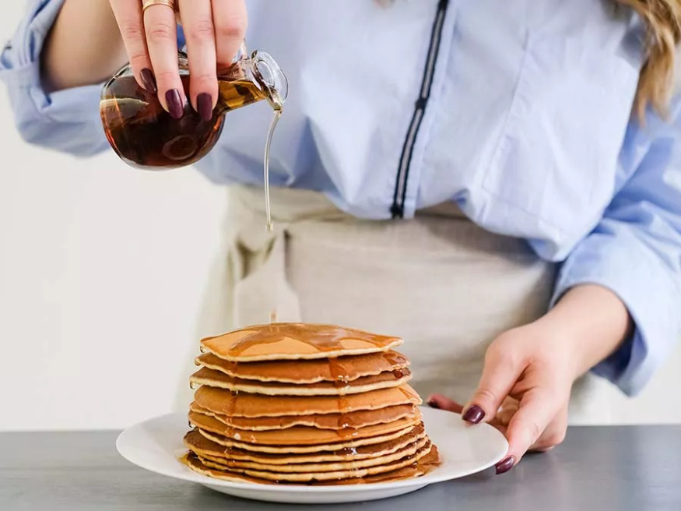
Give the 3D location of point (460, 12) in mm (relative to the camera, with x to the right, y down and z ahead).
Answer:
(163, -329, 1200)

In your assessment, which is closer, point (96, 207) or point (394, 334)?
point (394, 334)

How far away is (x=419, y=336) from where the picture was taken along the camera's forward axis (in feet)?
4.11

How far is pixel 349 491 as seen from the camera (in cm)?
66

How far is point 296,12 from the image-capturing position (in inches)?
44.9

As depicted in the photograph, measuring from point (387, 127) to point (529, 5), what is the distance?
10.4 inches

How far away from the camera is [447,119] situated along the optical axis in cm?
121

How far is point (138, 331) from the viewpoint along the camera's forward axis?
2.44 metres

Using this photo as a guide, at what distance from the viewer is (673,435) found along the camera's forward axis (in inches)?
38.2

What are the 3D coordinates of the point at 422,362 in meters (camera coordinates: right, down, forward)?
(0.12, 0.15, 1.25)

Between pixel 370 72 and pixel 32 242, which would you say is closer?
pixel 370 72

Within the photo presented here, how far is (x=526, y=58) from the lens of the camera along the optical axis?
1203mm

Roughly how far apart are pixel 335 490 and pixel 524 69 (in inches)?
29.1

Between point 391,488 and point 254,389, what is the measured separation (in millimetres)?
134

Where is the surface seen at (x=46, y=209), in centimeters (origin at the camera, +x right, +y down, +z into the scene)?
(-82, -13, 242)

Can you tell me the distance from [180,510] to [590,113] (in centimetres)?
83

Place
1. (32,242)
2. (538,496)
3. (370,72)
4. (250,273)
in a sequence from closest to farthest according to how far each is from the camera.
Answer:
(538,496), (370,72), (250,273), (32,242)

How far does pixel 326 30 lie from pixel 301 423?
0.61 m

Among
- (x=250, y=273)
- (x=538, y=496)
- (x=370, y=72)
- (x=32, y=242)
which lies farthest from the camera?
(x=32, y=242)

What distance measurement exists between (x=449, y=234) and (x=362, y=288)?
148mm

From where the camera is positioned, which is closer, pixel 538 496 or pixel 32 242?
pixel 538 496

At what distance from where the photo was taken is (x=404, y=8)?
1.18m

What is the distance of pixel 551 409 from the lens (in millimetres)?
891
